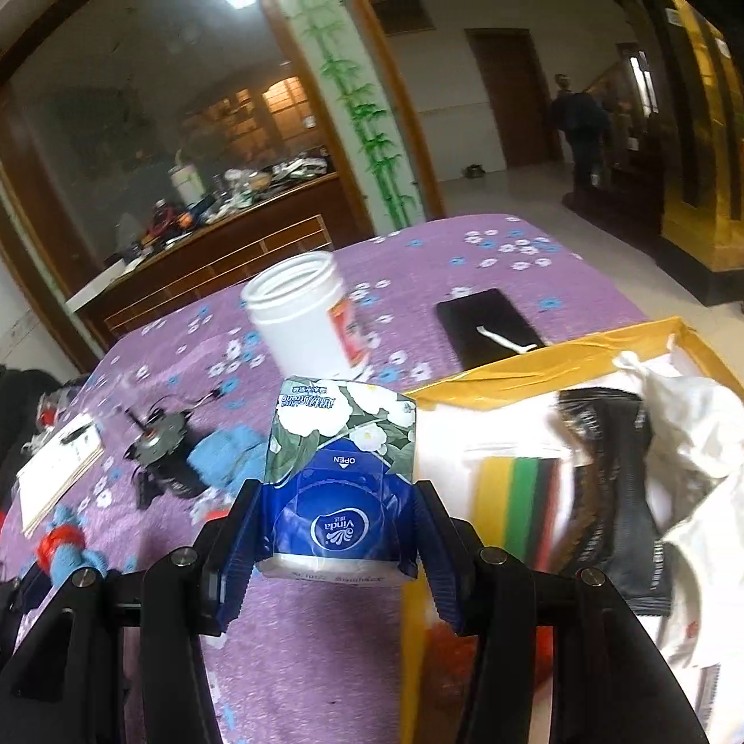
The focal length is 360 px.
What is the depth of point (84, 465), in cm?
38.1
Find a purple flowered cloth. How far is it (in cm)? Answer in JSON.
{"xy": [304, 670], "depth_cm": 15.3}
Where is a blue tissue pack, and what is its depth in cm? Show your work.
Location: (337, 490)
Opposite edges: (264, 476), (413, 487)
Span in pixels = √((413 - 264)² + (487 - 476)²) = 149 px
True span ≈ 5.0 cm
Distance = focal length · true span / span in pixels = 360 · 5.0 / 149 = 12.1 cm
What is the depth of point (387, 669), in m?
0.141
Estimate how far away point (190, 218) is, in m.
1.054
